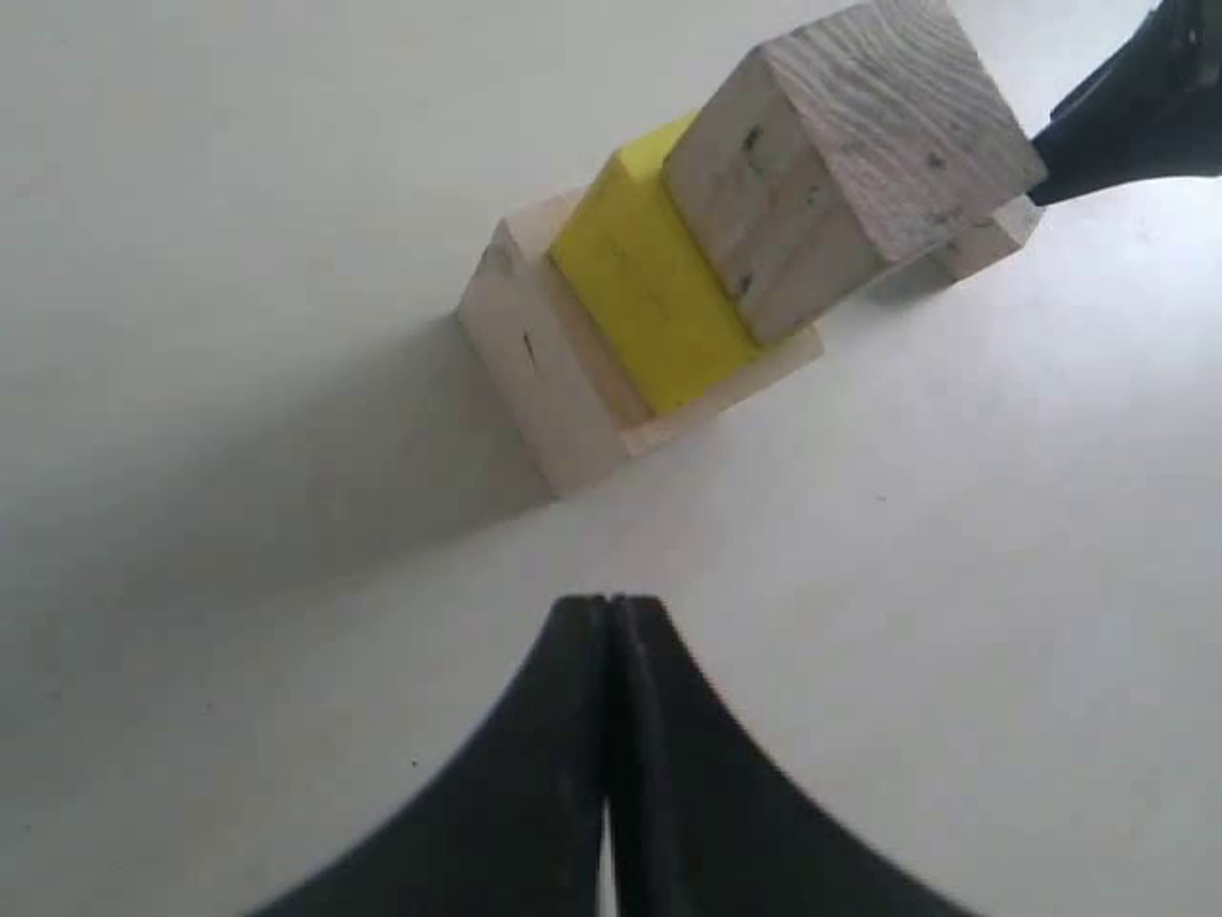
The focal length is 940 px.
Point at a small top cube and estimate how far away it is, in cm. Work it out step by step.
Location: (863, 138)
Edge pixels: (775, 40), (905, 263)
Apparent span = sqrt((905 - 775)**2 + (263 - 40)**2) = 258 px
Physical span ~ 4.8 cm
Distance = focal length * physical span / apparent span = 940 * 4.8 / 258 = 17.5 cm
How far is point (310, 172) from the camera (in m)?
0.340
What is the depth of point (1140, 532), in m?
0.424
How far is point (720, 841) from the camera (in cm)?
6.7
